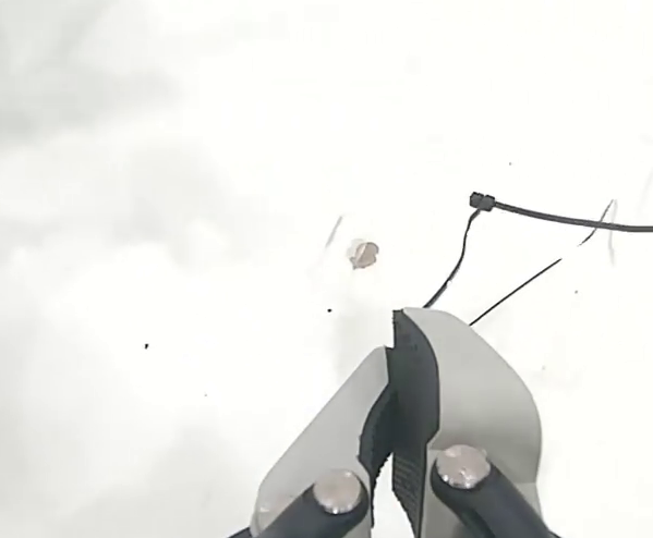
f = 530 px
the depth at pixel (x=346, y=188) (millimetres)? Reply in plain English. Estimated at 230 mm.
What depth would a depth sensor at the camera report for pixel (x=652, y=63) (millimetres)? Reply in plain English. The camera is 223 mm from pixel (x=652, y=63).
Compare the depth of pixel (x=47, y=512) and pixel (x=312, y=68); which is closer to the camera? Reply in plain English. That would be pixel (x=47, y=512).
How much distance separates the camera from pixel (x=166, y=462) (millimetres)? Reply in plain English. That's 211 mm.
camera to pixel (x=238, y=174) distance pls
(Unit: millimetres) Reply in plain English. Approximately 240 mm.
